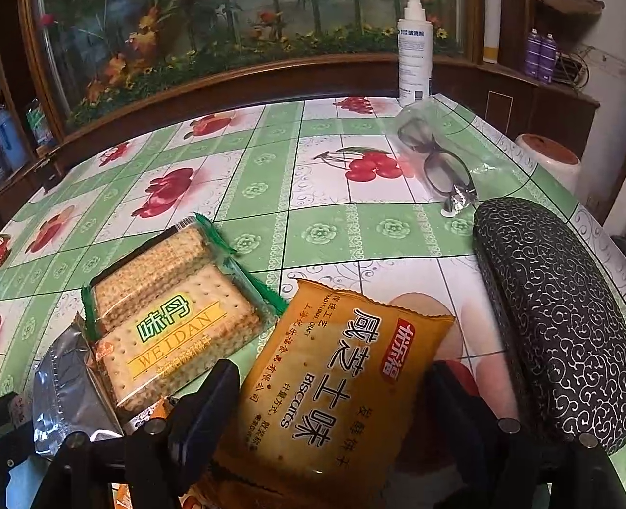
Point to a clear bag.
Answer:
(436, 162)

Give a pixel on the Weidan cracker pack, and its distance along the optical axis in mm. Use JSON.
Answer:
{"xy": [174, 320], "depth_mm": 140}

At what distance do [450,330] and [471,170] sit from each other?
0.13 metres

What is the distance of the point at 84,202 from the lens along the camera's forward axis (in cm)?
31.9

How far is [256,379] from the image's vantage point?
11.4 cm

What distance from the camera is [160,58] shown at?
910mm

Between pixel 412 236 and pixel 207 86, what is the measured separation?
42.65 inches

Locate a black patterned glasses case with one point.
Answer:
(555, 320)

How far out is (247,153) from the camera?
12.33 inches

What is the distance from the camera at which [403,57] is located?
1.086 ft

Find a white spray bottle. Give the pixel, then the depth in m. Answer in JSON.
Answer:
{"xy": [414, 53], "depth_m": 0.318}

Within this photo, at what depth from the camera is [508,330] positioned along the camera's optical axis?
117 millimetres

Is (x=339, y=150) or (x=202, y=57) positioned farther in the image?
(x=202, y=57)

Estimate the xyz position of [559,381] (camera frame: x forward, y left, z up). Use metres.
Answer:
(0.076, -0.089, -0.044)

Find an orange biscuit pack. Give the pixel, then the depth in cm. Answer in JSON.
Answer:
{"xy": [337, 399], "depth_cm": 10.4}

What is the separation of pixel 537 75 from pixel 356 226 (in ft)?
4.03

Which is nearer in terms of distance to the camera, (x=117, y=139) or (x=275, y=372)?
(x=275, y=372)

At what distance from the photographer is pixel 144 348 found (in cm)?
12.9

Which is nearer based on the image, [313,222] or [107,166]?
[313,222]

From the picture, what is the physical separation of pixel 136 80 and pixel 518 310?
137.4 centimetres

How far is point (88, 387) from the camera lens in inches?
4.32

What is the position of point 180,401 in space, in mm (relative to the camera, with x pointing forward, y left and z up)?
(82, 43, -45)
